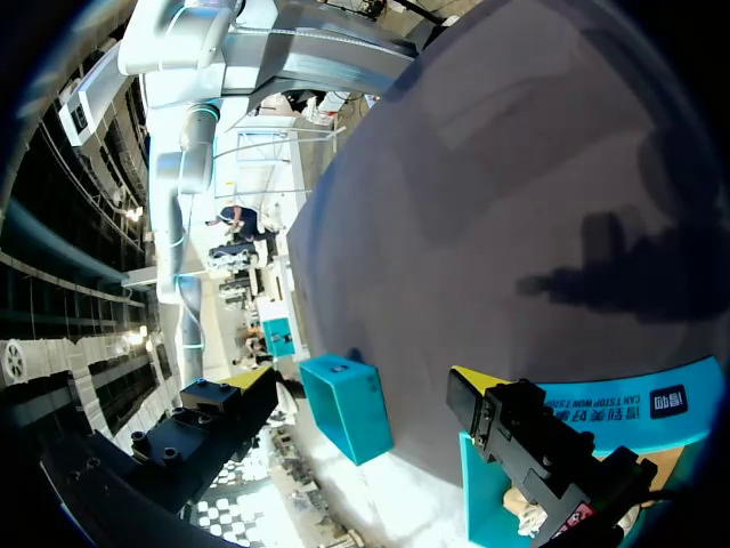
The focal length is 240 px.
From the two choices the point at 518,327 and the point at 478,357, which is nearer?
the point at 518,327

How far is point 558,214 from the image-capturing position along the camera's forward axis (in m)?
0.22

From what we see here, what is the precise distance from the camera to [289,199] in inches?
127.56

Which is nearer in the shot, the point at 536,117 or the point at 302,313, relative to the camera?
the point at 536,117

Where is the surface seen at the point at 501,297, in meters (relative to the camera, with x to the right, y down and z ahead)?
(0.206, 0.027, 0.318)

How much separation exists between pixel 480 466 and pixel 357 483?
15.215 feet

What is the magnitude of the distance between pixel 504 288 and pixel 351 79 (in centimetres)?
81.2

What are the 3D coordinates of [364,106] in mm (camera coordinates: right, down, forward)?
(9, -1487, 1696)

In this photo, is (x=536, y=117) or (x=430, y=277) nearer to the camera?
(x=536, y=117)

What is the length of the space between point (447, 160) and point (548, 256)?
22.7 centimetres

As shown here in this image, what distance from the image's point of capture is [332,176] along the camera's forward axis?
0.72 m

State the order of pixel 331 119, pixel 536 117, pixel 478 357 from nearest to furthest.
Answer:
pixel 536 117, pixel 478 357, pixel 331 119

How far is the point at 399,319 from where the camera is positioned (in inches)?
21.09

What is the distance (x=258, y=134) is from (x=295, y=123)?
601 millimetres

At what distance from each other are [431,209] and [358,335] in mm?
444

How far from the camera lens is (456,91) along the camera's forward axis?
29.9 centimetres

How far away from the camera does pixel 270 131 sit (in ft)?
9.76

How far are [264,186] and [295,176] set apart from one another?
1533 mm

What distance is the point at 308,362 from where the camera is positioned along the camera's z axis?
86.9cm

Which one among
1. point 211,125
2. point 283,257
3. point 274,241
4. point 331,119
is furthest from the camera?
point 274,241

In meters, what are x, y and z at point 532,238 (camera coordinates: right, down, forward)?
(0.226, -0.055, 0.263)

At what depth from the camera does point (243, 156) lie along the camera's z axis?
302.3 cm

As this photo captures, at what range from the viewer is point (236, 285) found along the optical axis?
216.61 inches
